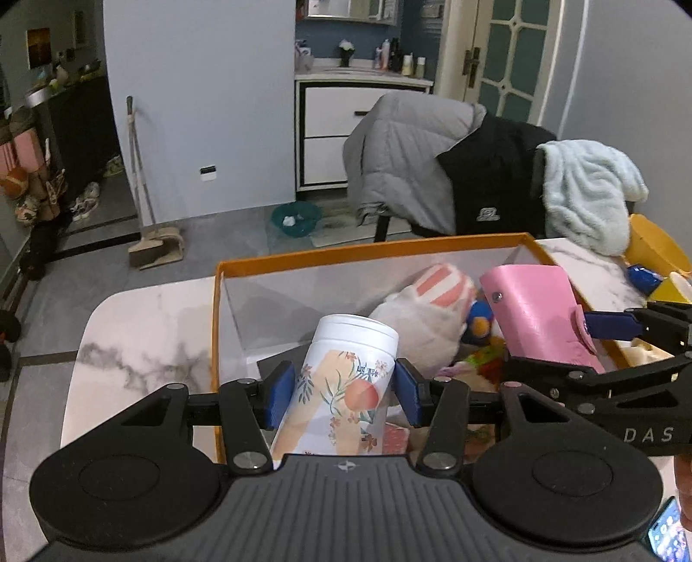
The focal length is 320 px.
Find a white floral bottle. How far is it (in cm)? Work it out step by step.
Location: (342, 389)
Edge pixels: (295, 387), (387, 400)
Size in pixels = √((387 - 295)² + (400 - 387)²) = 93 px
Actual size ≈ 4.1 cm
Distance from the camera = focal length · actual size / size in pixels = 320 · 4.1 / 93 = 14.1 cm
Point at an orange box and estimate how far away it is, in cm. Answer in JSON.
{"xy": [368, 255], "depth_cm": 25.7}
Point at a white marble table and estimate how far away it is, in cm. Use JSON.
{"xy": [143, 329], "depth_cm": 31.3}
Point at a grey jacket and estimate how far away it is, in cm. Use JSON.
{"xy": [407, 156], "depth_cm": 72.5}
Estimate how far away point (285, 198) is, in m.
1.756
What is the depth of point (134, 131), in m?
1.106
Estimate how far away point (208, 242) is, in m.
1.564
